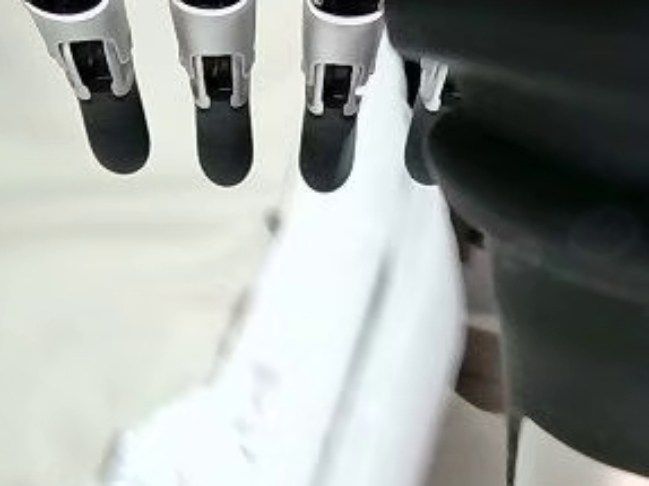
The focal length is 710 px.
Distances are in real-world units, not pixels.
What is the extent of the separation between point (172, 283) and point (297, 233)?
0.235m

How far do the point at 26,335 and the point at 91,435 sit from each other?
0.112 m

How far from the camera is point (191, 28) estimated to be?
0.160 meters

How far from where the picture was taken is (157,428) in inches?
22.84

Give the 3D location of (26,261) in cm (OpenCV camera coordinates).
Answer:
(-17.9, 1.1, 41.8)

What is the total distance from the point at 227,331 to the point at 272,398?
6.33 inches

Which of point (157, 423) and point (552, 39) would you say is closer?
point (552, 39)

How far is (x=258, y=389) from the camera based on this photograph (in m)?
0.754

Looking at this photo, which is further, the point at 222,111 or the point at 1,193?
the point at 1,193

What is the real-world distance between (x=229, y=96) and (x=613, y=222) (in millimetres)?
132

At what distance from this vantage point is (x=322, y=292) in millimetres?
887

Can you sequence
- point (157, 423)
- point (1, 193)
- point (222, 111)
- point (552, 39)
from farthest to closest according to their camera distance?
point (157, 423)
point (1, 193)
point (222, 111)
point (552, 39)

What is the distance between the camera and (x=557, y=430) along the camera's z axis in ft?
0.262

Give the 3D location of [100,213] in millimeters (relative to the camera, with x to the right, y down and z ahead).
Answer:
(-149, -19, 471)

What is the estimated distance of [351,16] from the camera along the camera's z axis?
148mm

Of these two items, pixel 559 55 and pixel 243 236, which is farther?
pixel 243 236

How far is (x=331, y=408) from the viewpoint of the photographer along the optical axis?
39.61 inches

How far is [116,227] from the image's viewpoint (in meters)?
0.488

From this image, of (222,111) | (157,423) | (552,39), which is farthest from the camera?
(157,423)

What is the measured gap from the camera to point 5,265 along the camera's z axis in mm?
407

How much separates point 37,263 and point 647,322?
415 millimetres

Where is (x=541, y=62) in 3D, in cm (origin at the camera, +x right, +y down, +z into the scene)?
(1.7, -1.4, 5.9)
